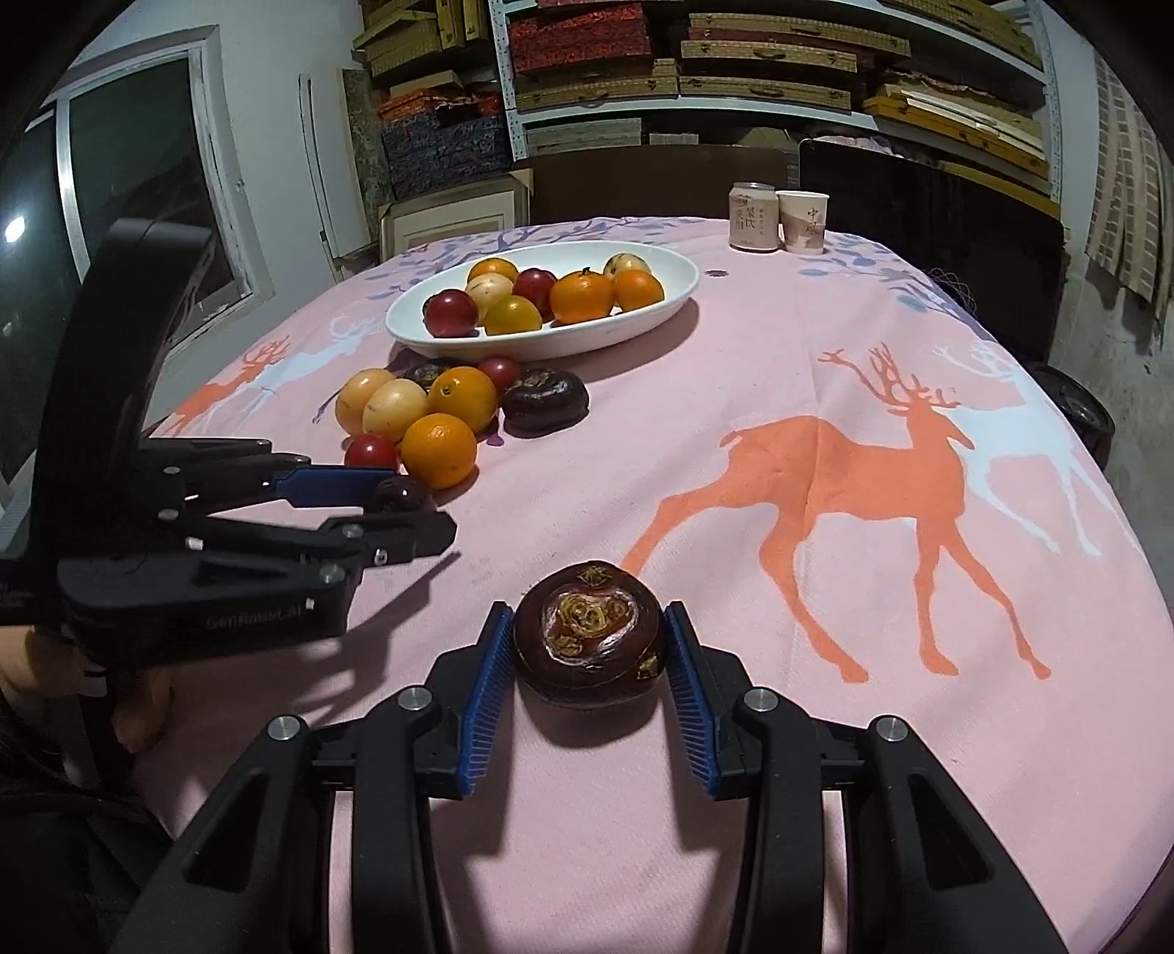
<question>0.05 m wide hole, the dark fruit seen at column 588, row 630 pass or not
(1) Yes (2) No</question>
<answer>1</answer>
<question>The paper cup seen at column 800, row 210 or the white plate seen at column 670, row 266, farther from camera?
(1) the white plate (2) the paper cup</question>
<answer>2</answer>
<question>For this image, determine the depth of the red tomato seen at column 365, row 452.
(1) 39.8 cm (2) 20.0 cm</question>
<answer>2</answer>
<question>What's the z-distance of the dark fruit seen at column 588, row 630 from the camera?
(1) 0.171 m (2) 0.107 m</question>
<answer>2</answer>
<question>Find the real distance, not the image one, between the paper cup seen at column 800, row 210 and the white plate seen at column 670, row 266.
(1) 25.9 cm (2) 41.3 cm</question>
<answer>1</answer>
